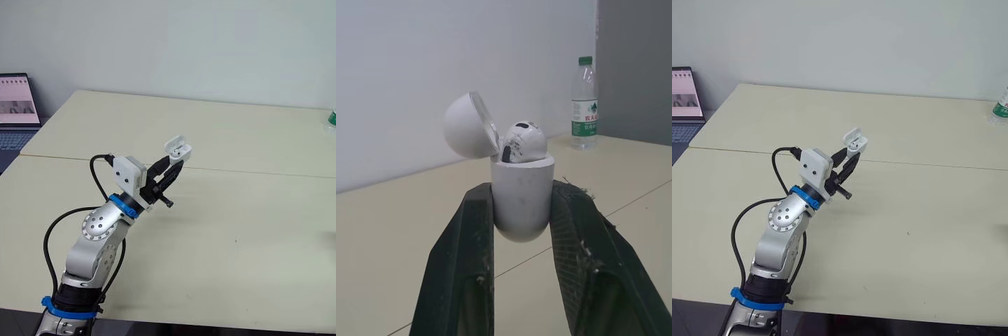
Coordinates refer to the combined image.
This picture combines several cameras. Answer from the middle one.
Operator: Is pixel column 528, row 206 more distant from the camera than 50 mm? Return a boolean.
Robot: true
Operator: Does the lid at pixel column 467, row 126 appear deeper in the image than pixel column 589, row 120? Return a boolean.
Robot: false
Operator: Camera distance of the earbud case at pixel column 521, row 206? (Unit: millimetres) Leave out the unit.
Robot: 84
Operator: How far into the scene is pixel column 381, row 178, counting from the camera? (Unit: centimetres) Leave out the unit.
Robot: 62.4
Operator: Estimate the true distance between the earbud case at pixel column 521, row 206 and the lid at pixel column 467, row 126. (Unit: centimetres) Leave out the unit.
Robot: 2.9
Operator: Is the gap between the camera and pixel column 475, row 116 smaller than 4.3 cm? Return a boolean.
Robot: false
